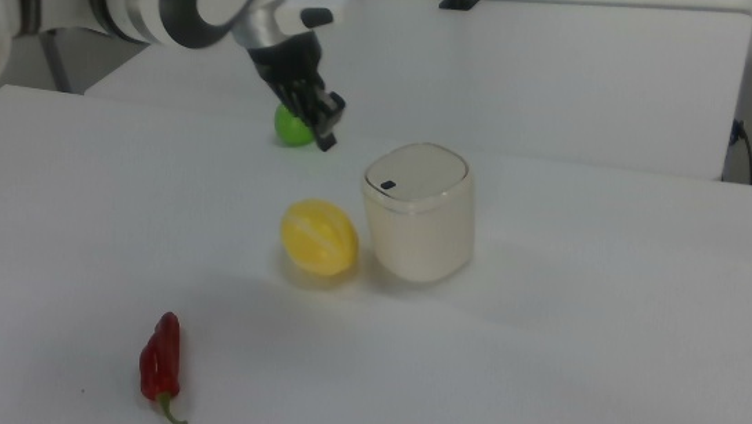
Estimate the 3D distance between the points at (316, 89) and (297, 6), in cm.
11.0
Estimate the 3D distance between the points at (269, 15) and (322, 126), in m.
0.156
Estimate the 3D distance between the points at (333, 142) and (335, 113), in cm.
7.9
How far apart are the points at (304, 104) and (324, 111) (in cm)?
4.0
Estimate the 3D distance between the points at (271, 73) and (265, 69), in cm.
0.7
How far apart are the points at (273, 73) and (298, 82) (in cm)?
3.3
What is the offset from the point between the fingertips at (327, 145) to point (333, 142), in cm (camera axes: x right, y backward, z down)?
0.7, 1.6, -0.3
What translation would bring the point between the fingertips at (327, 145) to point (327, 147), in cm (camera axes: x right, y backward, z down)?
0.0, 1.8, 0.2
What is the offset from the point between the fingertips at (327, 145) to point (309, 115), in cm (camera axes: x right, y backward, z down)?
-1.9, 5.9, -3.2
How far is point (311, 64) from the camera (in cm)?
88.4
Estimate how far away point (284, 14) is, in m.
0.823
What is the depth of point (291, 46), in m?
0.859
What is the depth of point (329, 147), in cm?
98.1
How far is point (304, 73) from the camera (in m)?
0.884
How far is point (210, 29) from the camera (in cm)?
74.5
